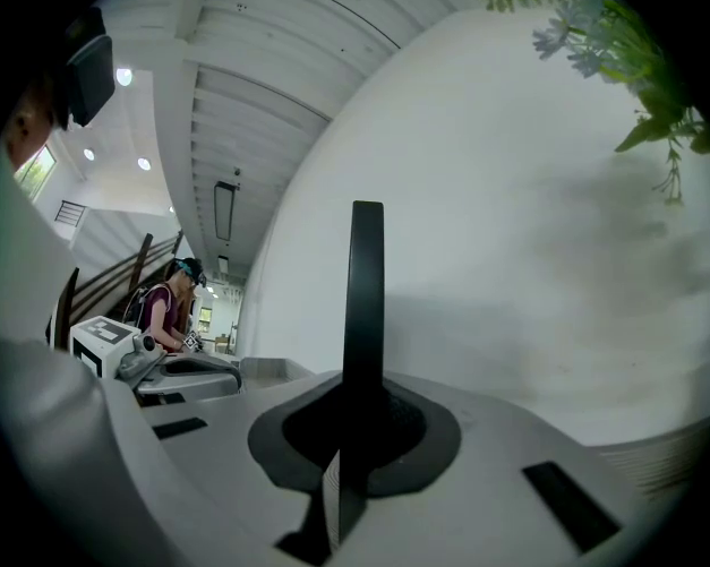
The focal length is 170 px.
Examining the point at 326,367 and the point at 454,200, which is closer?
the point at 454,200

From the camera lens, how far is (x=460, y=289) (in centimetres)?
16.0

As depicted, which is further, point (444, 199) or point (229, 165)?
point (229, 165)

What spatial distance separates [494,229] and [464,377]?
15.0 cm

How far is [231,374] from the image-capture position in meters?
0.134

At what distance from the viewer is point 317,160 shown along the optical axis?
0.888 metres

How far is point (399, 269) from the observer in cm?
23.2

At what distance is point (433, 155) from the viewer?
0.222 m

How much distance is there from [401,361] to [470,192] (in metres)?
0.220

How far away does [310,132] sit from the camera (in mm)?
1214

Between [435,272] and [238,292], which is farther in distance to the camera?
[238,292]

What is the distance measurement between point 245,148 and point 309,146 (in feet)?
2.232

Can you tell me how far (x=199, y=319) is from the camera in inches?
191.17

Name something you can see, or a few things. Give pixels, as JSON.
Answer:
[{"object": "person", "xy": [168, 309]}, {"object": "thin black bar", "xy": [366, 321]}]

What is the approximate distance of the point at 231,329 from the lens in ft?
14.996

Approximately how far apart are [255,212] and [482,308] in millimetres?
2802

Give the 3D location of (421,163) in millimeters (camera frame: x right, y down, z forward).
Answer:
(110, -200, 239)

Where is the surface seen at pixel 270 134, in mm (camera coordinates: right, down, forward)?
(-787, -1377, 1183)
